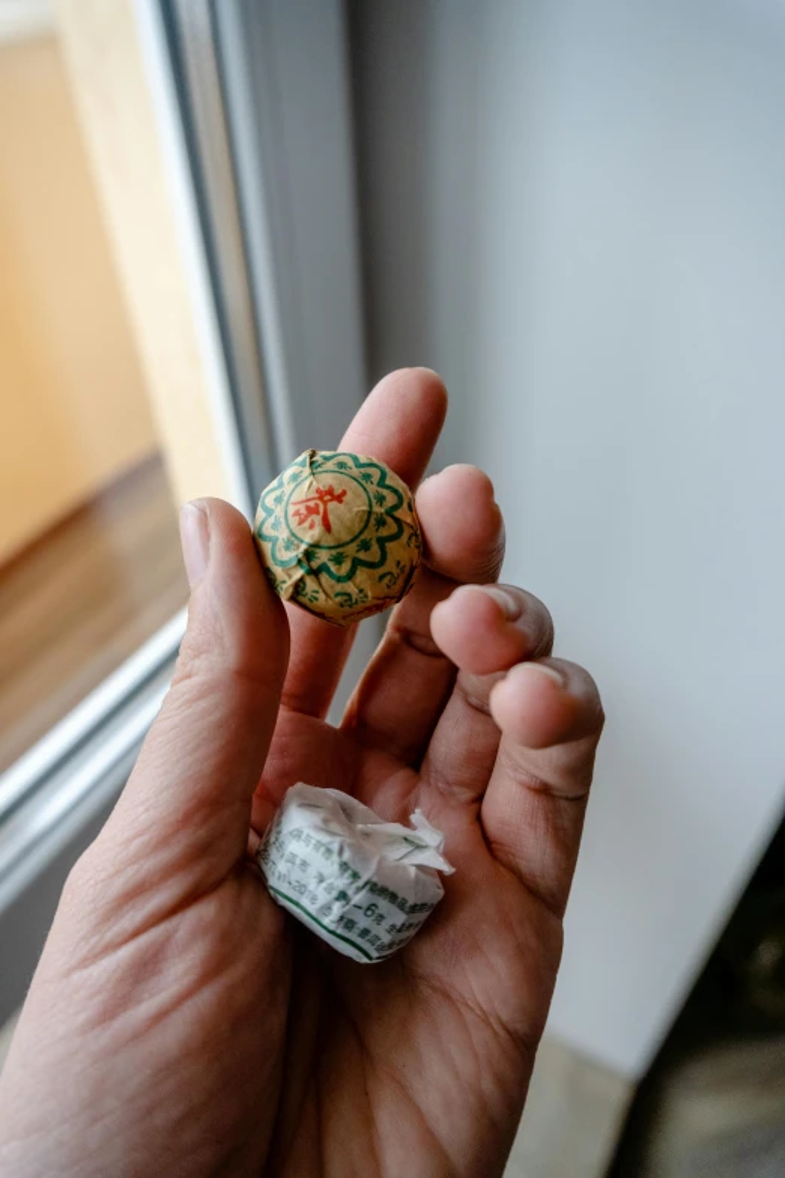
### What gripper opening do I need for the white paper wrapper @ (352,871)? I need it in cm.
2.5 cm

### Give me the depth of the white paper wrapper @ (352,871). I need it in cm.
14.5 cm

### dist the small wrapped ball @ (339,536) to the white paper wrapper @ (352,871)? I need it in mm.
45 mm

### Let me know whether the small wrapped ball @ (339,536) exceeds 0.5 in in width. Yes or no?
yes

